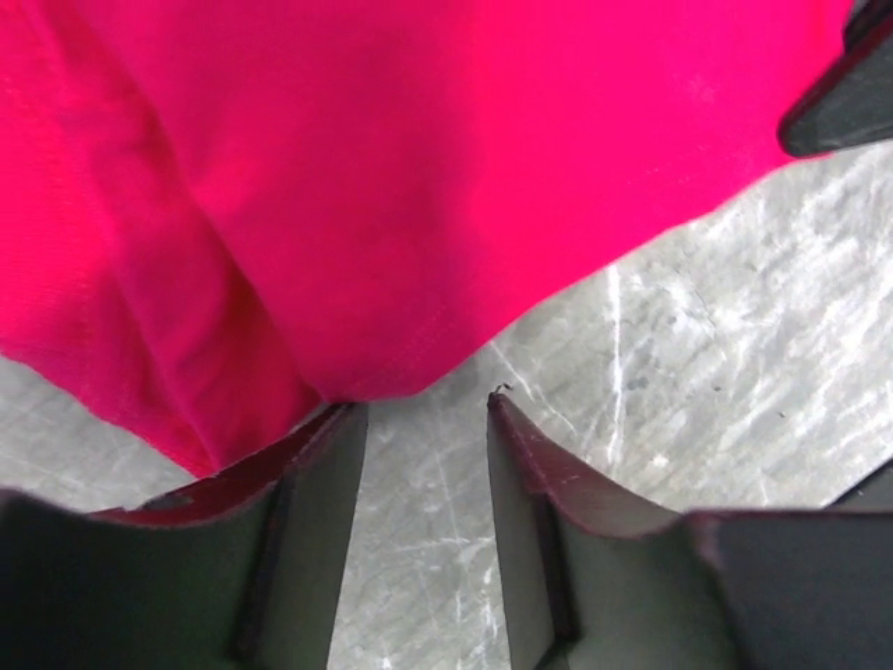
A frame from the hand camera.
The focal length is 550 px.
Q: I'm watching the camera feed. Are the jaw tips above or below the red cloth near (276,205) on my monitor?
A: In the shot, the jaw tips are below the red cloth near (276,205).
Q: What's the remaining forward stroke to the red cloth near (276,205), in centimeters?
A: 1.0 centimeters ahead.
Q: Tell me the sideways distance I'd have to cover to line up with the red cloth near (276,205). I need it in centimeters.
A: 2.9 centimeters left, more or less.
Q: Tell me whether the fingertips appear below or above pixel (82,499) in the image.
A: In the image, the fingertips are above pixel (82,499).
